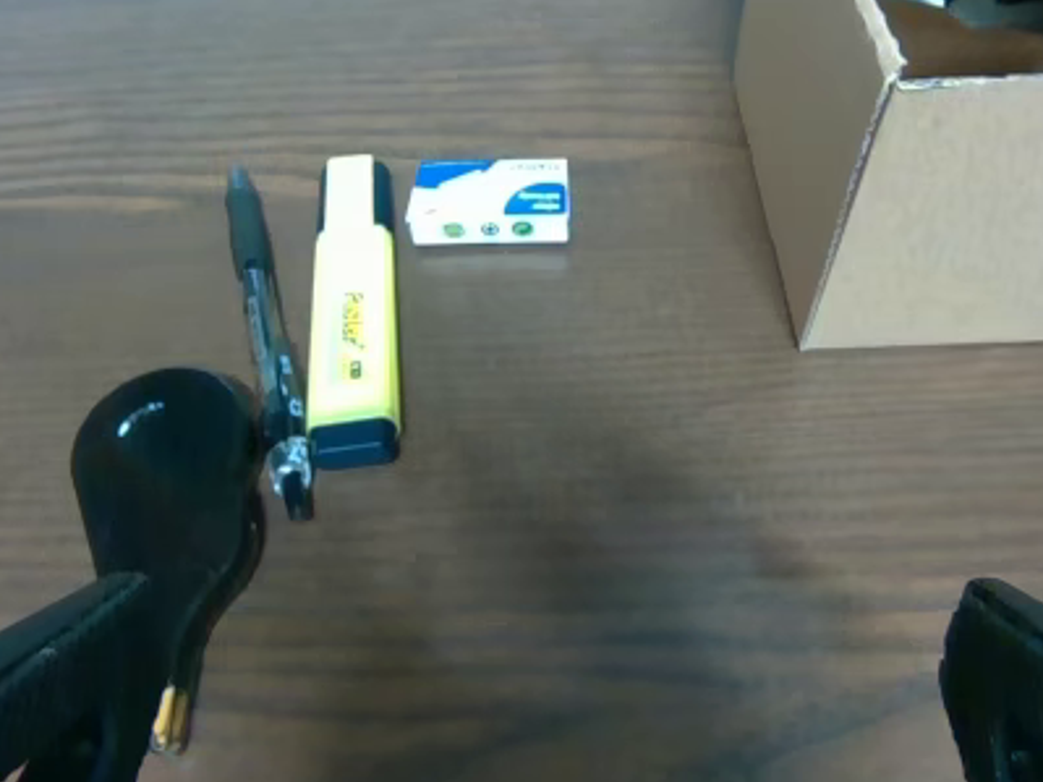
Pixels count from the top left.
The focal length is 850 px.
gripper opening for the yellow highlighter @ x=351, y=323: 2.5 cm
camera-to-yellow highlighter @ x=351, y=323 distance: 24.9 cm
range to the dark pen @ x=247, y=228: 28.3 cm
